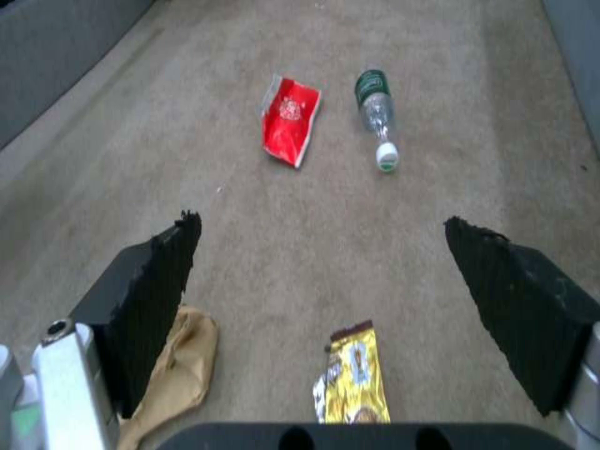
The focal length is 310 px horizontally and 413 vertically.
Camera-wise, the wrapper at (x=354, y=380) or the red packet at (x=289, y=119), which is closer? The wrapper
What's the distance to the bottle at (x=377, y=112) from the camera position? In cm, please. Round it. 50cm
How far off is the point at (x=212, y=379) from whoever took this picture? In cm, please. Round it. 36cm
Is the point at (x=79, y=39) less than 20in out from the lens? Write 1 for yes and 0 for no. 0
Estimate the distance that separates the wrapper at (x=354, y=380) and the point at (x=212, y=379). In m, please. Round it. 0.17m
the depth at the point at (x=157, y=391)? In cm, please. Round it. 33cm
